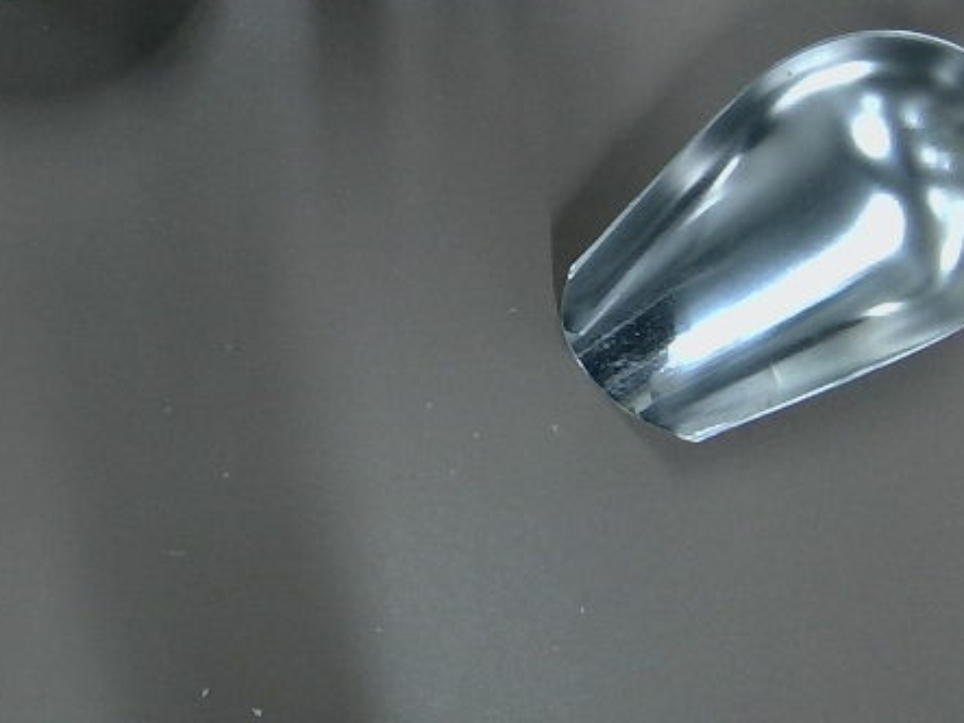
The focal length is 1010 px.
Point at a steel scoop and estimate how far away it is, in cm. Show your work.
Location: (856, 210)
Endpoints: (757, 80), (883, 365)
Span in pixels = sqrt((883 - 757)^2 + (365 - 80)^2) = 312 px
Real span: about 9.6 cm
Depth = focal length * real span / span in pixels = 1010 * 9.6 / 312 = 31.1 cm
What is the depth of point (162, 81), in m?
0.346
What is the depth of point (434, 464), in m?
0.344
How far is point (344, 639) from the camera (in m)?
0.346
